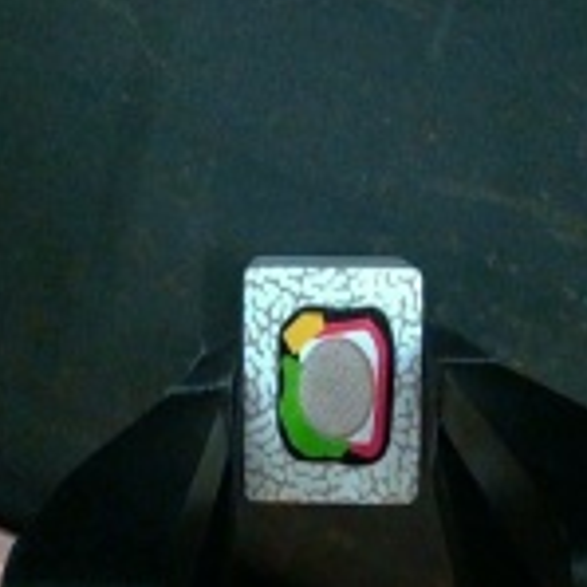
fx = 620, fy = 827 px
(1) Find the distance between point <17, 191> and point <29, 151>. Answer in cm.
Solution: About 0.8 cm.
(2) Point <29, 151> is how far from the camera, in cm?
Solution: 14.6 cm from the camera.
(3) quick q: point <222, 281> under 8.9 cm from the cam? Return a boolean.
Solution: false
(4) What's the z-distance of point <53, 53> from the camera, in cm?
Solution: About 14.4 cm.
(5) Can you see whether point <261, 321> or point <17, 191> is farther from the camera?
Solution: That's point <17, 191>.
